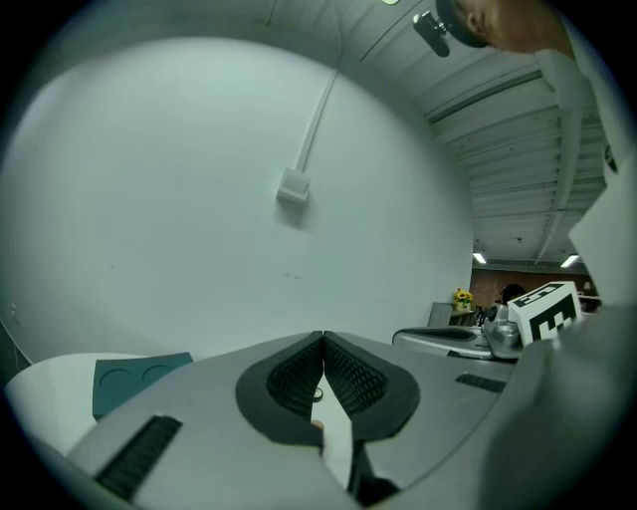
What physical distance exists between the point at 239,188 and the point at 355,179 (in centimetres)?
43.8

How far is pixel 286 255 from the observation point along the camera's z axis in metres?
0.461

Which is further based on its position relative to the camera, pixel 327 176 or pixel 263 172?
pixel 327 176

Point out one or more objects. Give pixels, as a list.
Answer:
- teal box [138, 379]

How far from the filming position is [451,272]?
99.1cm

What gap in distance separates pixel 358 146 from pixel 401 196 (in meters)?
0.328

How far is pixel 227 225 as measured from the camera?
38.9cm

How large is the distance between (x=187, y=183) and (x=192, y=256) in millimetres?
218

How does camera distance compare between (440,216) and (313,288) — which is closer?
(313,288)

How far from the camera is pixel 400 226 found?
2.251 feet

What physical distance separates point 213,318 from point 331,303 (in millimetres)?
389

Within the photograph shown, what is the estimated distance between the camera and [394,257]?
66.9 centimetres

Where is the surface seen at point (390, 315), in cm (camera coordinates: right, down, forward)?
(34.2, 28.9, 66.8)

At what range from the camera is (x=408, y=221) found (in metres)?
0.717

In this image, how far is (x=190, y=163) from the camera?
331 mm

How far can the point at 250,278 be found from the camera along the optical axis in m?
0.417

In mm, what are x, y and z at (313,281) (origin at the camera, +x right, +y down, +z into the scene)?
(-24, 85, 499)

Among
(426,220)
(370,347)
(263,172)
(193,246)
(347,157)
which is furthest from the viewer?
(426,220)
